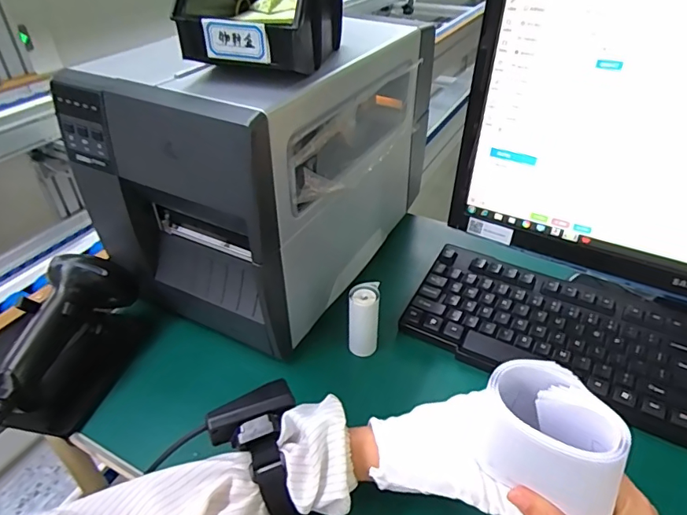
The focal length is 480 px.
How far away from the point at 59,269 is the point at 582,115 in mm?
592

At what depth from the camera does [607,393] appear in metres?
0.459

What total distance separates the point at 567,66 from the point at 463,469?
370 millimetres

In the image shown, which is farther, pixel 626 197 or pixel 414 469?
pixel 626 197

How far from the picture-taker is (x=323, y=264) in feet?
1.820

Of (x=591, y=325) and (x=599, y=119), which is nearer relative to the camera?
(x=599, y=119)

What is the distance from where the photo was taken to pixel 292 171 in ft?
1.356

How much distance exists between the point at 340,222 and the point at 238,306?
146 millimetres

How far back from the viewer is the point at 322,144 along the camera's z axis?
1.448ft

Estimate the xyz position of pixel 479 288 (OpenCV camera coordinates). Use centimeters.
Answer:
(16.4, 3.7, 57.6)

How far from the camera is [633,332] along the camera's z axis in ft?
1.663

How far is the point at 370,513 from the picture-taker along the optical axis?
404 mm

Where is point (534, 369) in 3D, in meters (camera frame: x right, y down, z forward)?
(0.127, 0.074, 0.318)

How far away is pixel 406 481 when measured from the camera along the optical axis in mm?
356

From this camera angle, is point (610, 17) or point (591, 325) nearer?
point (610, 17)

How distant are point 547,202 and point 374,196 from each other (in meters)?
0.202

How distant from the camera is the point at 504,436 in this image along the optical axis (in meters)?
0.333

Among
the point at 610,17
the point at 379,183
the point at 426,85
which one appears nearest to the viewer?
the point at 610,17

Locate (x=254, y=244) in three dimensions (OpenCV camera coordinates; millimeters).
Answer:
(-77, -11, 417)

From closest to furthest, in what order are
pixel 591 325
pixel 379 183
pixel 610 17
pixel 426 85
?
pixel 610 17 → pixel 591 325 → pixel 379 183 → pixel 426 85

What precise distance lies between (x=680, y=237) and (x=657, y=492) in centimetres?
23.8

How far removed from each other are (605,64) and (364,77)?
22.3 cm

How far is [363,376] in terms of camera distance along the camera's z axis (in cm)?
55.6
